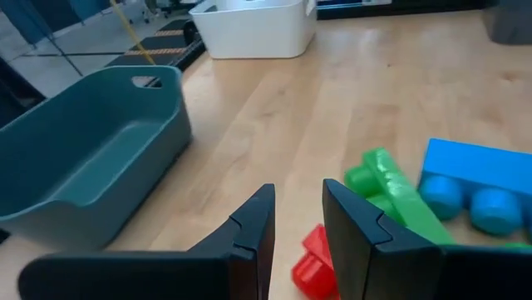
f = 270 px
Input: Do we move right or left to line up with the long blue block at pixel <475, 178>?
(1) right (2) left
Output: (1)
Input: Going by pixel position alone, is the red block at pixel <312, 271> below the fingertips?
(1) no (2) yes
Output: (2)
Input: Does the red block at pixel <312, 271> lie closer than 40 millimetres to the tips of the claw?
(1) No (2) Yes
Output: (1)
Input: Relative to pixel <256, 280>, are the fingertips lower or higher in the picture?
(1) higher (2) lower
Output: (1)
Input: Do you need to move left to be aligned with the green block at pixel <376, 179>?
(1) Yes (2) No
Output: (2)
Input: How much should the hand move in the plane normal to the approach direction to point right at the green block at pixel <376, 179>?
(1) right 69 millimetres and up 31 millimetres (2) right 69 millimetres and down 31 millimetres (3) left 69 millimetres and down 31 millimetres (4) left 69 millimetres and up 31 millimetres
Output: (2)
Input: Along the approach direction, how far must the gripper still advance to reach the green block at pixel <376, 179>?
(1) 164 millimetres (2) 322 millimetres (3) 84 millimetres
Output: (3)
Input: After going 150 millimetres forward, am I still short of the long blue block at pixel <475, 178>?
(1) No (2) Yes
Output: (1)
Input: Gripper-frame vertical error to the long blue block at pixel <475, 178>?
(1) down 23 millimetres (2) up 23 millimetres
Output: (1)
